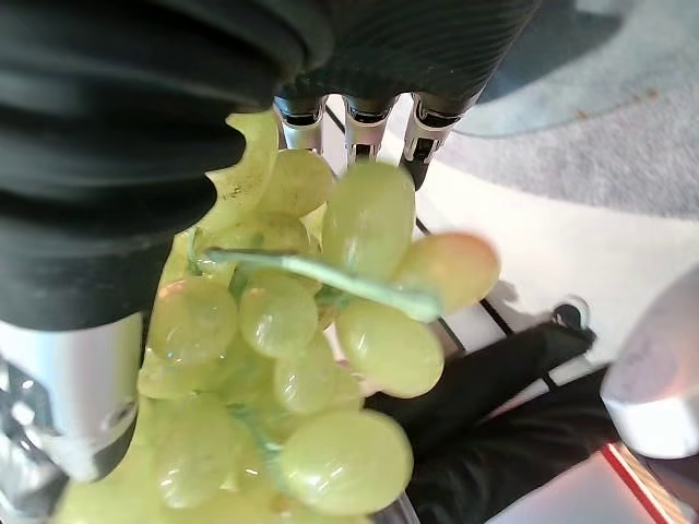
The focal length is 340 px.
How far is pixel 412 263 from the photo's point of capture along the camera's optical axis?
0.09 m

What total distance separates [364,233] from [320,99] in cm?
7.3

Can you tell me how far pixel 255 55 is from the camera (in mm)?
56

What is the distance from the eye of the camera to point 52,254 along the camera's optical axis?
0.04m

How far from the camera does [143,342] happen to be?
0.230 ft

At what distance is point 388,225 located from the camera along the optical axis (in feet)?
0.32

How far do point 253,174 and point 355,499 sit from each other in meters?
0.09

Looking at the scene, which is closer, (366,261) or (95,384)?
(95,384)

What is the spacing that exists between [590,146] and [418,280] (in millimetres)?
1032

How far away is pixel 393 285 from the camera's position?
0.10 meters

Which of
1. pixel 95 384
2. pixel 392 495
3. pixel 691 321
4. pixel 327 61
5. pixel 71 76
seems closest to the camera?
pixel 71 76

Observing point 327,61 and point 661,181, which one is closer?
point 327,61

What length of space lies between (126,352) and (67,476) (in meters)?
0.03

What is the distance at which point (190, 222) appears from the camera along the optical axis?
0.06 meters

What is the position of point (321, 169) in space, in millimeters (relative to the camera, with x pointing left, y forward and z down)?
(4, 119, -38)

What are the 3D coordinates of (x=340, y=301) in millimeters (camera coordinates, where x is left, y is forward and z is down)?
(-2, 103, 7)

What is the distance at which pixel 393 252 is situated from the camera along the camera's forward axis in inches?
3.76

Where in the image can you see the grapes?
[285,317]
